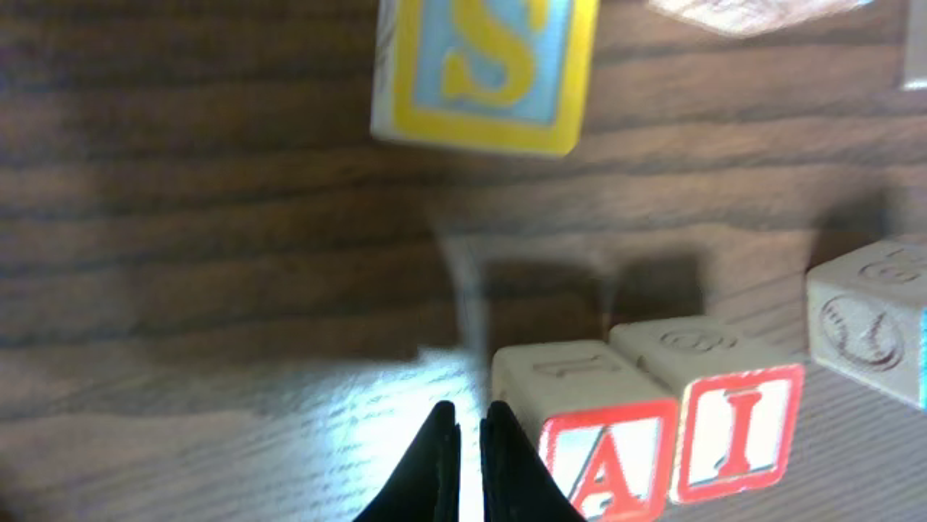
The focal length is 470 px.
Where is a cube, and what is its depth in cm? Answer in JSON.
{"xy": [735, 382], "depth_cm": 9.5}
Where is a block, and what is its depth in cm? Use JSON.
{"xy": [597, 415], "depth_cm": 8.8}
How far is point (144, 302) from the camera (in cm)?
9.1
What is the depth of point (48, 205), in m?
0.084
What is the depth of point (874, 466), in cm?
16.2
